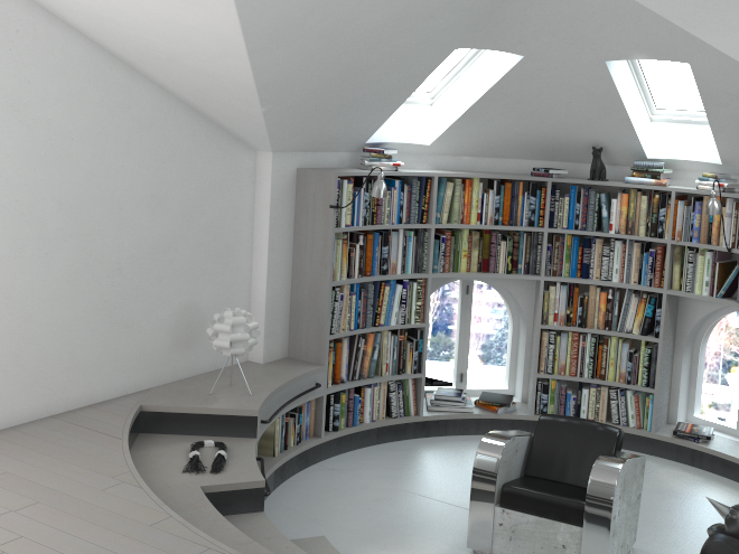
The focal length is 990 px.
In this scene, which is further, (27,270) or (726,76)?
(726,76)

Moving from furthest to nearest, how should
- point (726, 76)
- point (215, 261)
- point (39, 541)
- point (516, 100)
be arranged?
point (516, 100)
point (215, 261)
point (726, 76)
point (39, 541)

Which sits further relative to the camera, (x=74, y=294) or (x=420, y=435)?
(x=420, y=435)

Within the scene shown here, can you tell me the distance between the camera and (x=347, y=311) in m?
7.17

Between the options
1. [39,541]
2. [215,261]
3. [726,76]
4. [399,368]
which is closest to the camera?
[39,541]

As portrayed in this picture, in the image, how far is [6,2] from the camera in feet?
16.6

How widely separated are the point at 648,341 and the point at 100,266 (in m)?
4.20

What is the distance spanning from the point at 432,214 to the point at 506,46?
4.99 ft

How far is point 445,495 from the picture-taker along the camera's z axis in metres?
6.65

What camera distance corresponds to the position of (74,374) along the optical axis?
5799 millimetres

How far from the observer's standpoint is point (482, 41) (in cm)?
629

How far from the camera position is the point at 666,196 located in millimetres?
7317

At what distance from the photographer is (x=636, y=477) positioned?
19.0 ft

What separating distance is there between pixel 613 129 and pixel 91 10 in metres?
3.94

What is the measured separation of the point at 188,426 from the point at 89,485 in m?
1.27

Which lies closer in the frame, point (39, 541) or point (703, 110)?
point (39, 541)

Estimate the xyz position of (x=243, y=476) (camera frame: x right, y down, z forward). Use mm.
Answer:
(-668, 1058, 5420)

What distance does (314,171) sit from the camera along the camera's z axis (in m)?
6.90

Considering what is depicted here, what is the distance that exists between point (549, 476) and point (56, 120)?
347cm

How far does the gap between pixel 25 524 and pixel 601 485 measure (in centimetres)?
290

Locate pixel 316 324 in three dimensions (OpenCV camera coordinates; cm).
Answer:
(-37, 33, 704)

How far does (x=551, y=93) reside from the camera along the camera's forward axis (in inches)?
275

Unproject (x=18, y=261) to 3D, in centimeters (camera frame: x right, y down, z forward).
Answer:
(-186, -9, 536)
